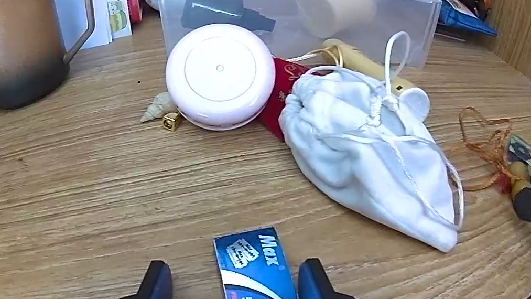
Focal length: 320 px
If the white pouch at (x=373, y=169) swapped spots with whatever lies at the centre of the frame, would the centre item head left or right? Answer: right
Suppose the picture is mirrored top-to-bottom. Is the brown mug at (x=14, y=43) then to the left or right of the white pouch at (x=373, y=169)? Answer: left
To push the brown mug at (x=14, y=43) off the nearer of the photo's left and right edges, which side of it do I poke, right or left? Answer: right
